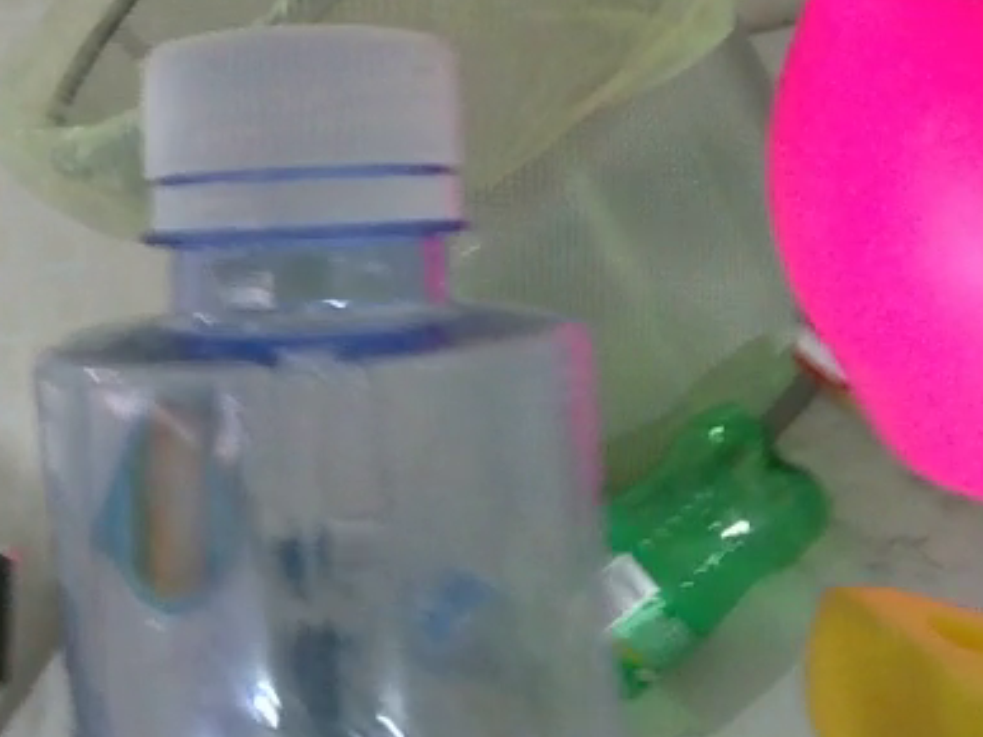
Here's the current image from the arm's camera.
claw tip to the green bottle at pixel x=712, y=550 distance (cm): 30.2
claw alignment to the white cap at pixel x=303, y=110 (cm): left 0.7, up 4.3
tool tip to the white cap at pixel x=303, y=110 along axis (cm): 2.5
